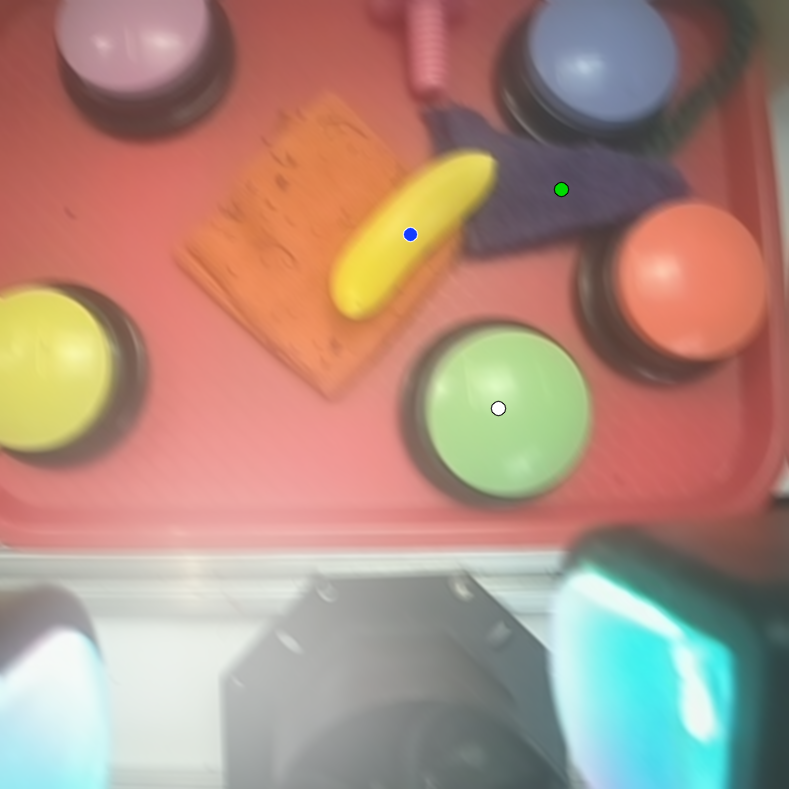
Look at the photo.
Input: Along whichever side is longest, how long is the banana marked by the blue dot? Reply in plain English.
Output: Measured end to end, the banana marked by the blue dot is approximately 8.7 cm.
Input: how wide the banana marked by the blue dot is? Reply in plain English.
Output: The breadth of the banana marked by the blue dot is about 2.7 cm.
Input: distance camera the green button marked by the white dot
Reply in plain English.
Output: The green button marked by the white dot is at a depth of 25.3 cm.
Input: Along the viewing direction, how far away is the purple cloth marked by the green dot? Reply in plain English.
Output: Measured from the camera, the purple cloth marked by the green dot is 27.2 cm away.
